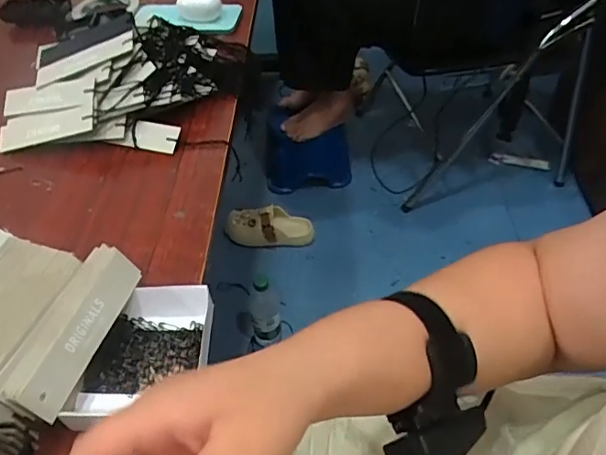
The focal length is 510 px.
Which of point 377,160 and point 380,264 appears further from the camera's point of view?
point 377,160

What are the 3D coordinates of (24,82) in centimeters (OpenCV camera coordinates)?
(-33.7, -17.6, 59.8)

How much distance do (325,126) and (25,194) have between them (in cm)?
101.1

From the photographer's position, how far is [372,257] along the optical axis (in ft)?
4.606

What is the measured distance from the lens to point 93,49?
0.582m

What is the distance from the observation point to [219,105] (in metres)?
0.630

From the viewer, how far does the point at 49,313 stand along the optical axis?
355 millimetres

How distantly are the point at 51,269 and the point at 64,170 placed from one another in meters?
0.218

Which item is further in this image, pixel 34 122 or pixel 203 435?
pixel 34 122

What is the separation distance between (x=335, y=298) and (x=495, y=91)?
65.6cm

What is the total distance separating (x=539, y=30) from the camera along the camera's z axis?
3.697 feet

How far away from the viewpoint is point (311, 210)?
148.2 centimetres

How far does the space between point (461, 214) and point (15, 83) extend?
111.0 centimetres

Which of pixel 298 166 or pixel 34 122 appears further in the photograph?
pixel 298 166

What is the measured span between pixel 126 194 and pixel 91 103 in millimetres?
118

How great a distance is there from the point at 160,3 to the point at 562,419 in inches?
31.03

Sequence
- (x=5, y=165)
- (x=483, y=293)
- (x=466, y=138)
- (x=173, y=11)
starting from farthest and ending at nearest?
1. (x=466, y=138)
2. (x=173, y=11)
3. (x=5, y=165)
4. (x=483, y=293)

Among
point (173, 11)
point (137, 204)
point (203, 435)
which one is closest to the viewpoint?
point (203, 435)

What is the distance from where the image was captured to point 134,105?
56.1cm

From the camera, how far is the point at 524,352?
344 mm

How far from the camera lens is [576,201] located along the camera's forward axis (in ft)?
4.646

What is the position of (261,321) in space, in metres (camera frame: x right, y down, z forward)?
(-0.093, 0.210, 1.138)

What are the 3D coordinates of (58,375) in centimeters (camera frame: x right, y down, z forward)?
(-16.7, 10.1, 33.8)
